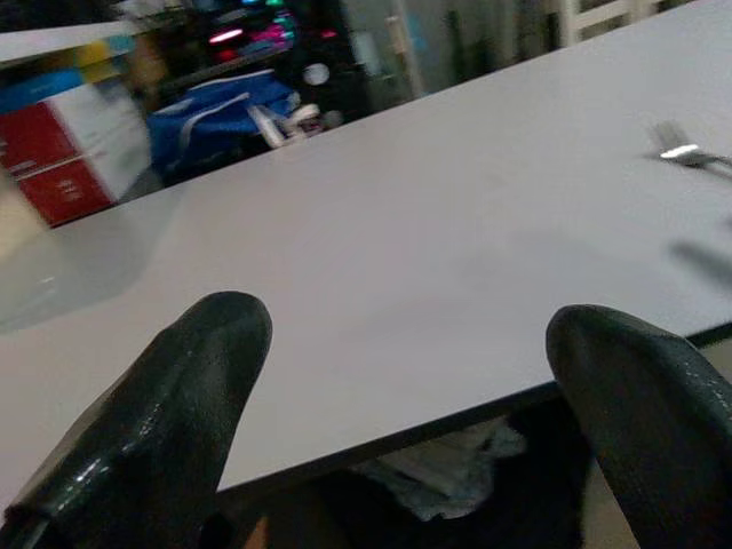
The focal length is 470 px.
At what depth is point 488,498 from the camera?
0.75 m

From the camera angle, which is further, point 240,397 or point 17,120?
point 17,120

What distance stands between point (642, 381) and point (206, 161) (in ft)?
3.16

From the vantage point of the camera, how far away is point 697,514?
0.202 feet

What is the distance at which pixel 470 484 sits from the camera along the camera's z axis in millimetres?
753

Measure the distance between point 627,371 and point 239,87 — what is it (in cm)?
96.3

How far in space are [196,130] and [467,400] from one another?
0.78 metres

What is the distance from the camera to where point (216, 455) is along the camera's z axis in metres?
0.08

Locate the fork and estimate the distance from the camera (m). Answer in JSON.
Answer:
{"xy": [686, 150], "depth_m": 0.431}

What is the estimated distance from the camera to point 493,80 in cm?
85.1

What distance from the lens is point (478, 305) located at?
337 millimetres

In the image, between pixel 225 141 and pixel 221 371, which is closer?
pixel 221 371

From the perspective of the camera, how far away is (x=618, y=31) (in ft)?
2.91

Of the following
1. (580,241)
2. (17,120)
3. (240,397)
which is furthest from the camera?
(17,120)

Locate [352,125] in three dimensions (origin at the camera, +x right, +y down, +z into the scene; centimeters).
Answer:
(-3.2, -27.4, 85.7)

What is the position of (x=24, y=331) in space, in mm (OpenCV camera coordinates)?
(-385, 63, 518)

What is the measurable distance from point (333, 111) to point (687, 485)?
1.16 metres

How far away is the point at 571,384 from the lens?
3.78 inches
